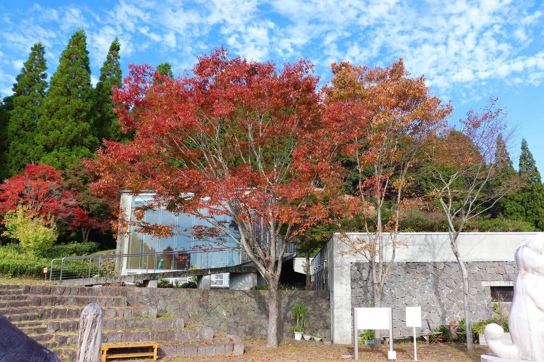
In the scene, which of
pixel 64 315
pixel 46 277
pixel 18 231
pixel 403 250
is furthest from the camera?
pixel 18 231

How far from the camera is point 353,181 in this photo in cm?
2828

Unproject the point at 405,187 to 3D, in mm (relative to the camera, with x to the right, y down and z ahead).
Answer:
(4456, 203, 12438)

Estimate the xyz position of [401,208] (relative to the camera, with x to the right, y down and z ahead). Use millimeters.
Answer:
(3946, 841, 11375)

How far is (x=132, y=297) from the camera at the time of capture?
1250 centimetres

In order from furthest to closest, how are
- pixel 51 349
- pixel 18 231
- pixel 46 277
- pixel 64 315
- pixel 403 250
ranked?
pixel 18 231 > pixel 46 277 > pixel 403 250 > pixel 64 315 > pixel 51 349

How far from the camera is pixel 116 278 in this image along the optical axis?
45.0 ft

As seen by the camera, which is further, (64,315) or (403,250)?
(403,250)

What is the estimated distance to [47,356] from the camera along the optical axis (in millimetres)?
1547

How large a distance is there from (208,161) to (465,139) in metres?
8.28

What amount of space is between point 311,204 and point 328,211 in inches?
27.2

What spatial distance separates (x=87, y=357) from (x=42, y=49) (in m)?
31.5

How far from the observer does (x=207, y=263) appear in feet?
54.1

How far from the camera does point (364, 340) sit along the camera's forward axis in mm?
11844

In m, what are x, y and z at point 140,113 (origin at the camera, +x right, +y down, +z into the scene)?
(-4.22, -2.19, 12.05)

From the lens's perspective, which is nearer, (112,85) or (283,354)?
(283,354)

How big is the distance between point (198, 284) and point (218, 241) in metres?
2.47

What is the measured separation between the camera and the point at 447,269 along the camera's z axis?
1253 cm

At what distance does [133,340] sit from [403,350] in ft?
24.3

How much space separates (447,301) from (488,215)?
6.41 metres

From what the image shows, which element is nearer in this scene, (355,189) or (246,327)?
(246,327)

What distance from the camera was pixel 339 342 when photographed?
12102 millimetres

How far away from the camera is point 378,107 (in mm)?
11820
